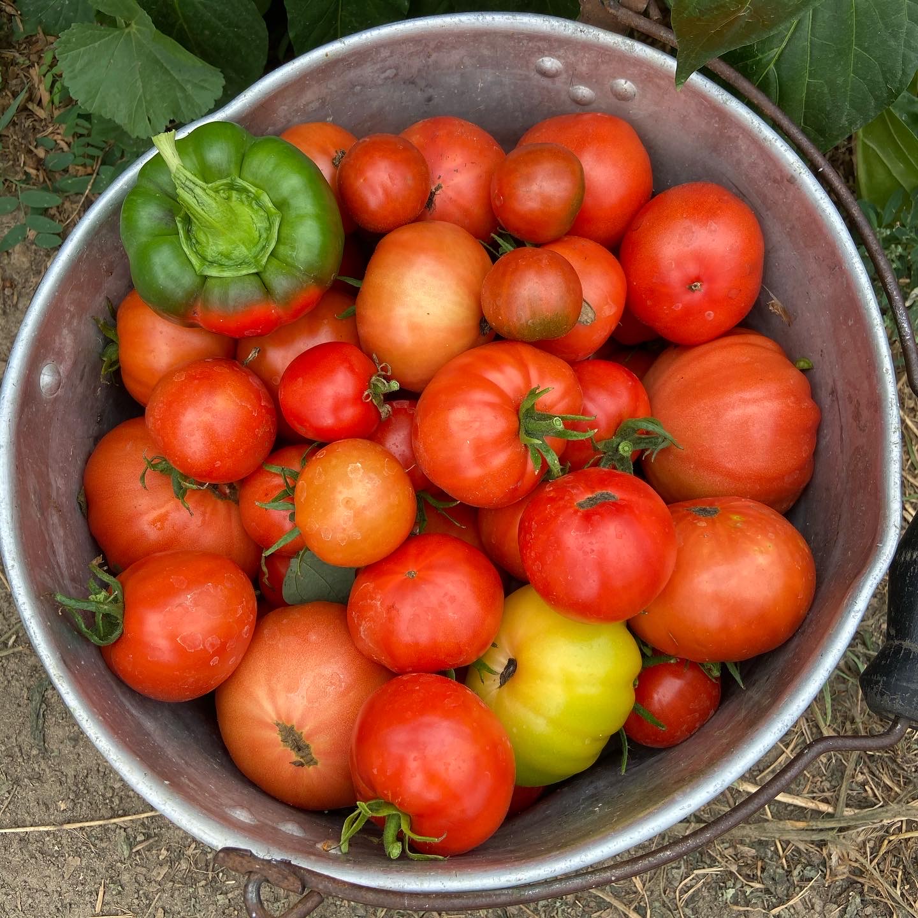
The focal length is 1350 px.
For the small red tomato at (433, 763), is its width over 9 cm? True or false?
False.
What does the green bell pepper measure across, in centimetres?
About 8.1 cm.
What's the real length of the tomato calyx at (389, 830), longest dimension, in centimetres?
About 3.9 cm.
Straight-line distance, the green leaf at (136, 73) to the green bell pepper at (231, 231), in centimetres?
About 13.5 cm.
